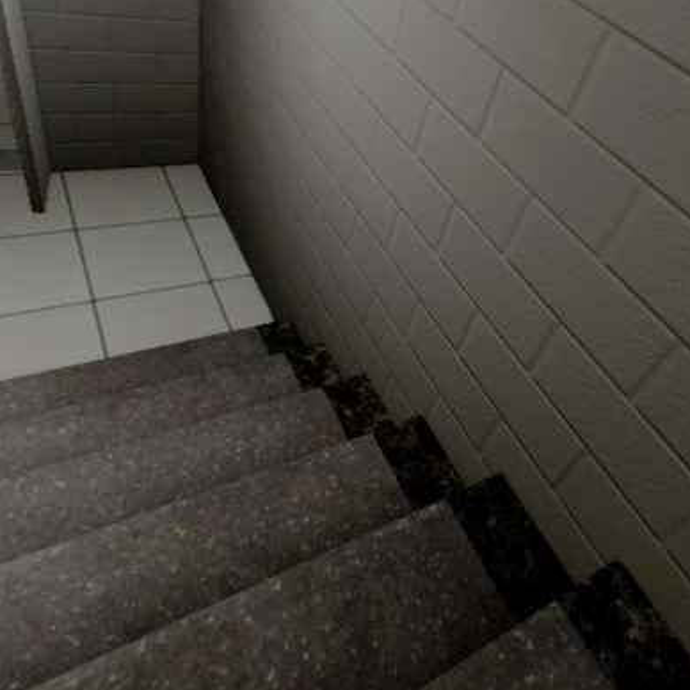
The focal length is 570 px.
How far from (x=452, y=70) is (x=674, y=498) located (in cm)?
97

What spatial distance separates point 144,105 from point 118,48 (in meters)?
0.32

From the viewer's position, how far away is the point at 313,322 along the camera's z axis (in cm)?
231

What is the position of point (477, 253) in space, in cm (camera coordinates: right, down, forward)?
(31, -21, 127)

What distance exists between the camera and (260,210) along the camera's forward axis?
8.58 ft

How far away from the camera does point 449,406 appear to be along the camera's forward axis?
154 centimetres

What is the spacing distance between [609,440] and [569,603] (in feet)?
0.97

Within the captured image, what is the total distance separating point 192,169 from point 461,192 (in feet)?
8.36

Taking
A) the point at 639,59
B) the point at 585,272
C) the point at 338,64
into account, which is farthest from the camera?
the point at 338,64

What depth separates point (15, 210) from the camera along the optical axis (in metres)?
2.96

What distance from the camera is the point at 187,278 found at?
286 centimetres

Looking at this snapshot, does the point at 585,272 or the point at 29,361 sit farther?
the point at 29,361

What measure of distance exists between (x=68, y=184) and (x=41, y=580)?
8.00ft

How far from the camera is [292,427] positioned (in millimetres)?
1799

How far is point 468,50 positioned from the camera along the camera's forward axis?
1.13 metres

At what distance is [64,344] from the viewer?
251 centimetres

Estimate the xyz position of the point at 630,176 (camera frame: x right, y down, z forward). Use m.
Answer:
(0.47, -0.28, 0.86)

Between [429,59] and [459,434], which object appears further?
[459,434]

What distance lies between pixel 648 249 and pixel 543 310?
29cm

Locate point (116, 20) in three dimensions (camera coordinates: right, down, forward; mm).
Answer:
(-1068, -1550, 2716)

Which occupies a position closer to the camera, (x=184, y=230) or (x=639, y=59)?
(x=639, y=59)

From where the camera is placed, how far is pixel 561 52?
0.92 metres

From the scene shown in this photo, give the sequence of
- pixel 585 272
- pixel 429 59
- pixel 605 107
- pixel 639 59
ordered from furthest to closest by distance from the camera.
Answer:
pixel 429 59 → pixel 585 272 → pixel 605 107 → pixel 639 59
